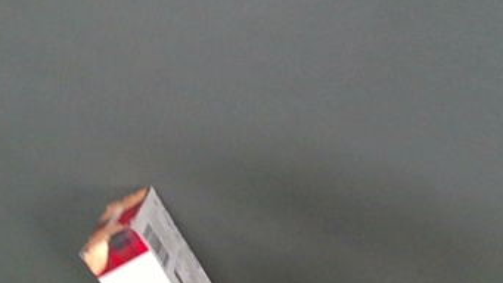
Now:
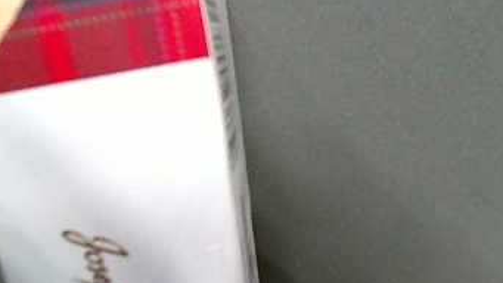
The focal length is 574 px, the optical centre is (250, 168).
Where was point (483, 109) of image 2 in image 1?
[258, 193]
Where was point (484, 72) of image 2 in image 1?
[252, 181]
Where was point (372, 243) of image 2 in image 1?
[242, 252]
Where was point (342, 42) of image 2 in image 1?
[199, 190]
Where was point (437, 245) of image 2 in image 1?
[266, 244]
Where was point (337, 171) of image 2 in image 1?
[218, 232]
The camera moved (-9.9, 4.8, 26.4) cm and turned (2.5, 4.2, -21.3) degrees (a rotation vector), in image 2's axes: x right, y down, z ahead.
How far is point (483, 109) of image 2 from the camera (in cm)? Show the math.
Match in image 1: (258, 193)
Lens distortion: small
With the camera's turn undone = (258, 193) rotated by (-2.5, -4.2, 21.3) degrees = (202, 211)
Shift in x = 202 − 483 = -281 px
Pixels from centre = 202 − 250 = -48 px
Depth = (focal length × move right − pixels from centre × move ahead) ÷ shift = (574 × (-9.9) − (-48) × 26.4) ÷ (-281) = (-5682.6 − (-1267.2)) ÷ (-281) = -4415.4 ÷ (-281) = 15.7 cm
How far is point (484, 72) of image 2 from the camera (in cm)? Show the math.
Match in image 1: (252, 181)
Lens distortion: small
With the camera's turn undone = (252, 181) rotated by (-2.5, -4.2, 21.3) degrees = (201, 198)
Shift in x = 201 − 484 = -283 px
Pixels from centre = 201 − 250 = -49 px
Depth = (focal length × move right − pixels from centre × move ahead) ÷ shift = (574 × (-9.9) − (-49) × 26.4) ÷ (-283) = (-5682.6 − (-1293.6)) ÷ (-283) = -4389 ÷ (-283) = 15.5 cm
